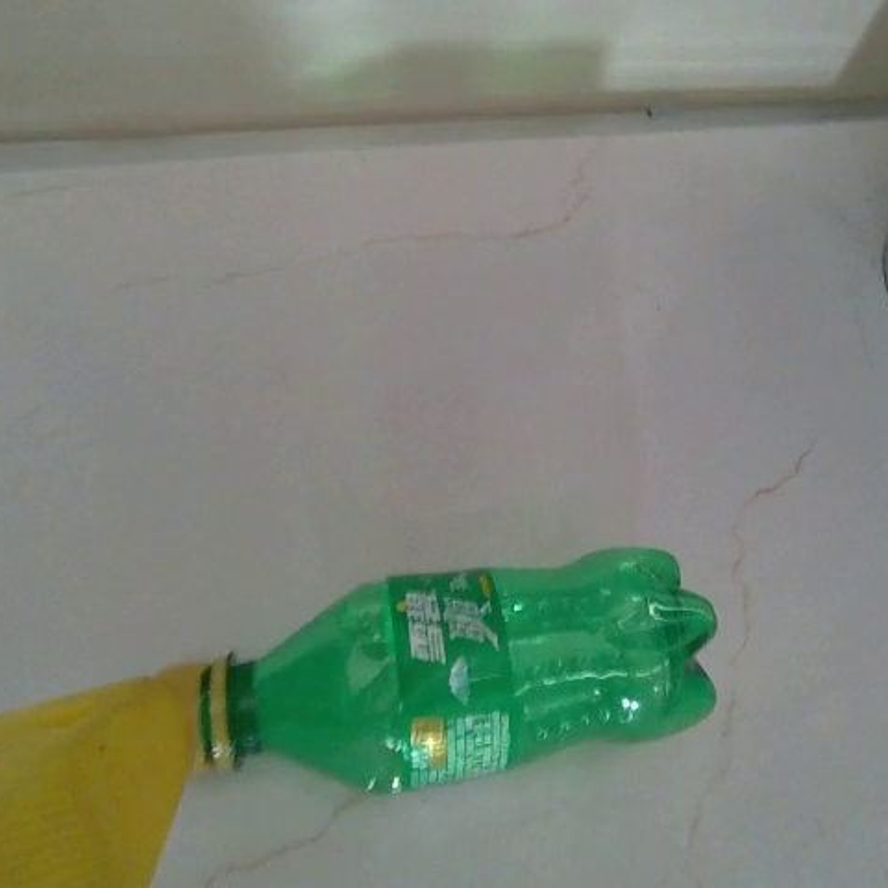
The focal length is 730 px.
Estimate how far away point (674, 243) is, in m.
0.39
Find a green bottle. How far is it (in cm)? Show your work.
Location: (431, 679)
Endpoints: (198, 717), (715, 631)
Apparent size = √((715 - 198)² + (717 - 631)²) = 524 px
Real size ≈ 14.9 cm
Distance = focal length × real size / apparent size = 730 × 14.9 / 524 = 20.8 cm
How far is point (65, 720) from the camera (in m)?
0.08
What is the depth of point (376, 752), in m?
0.19
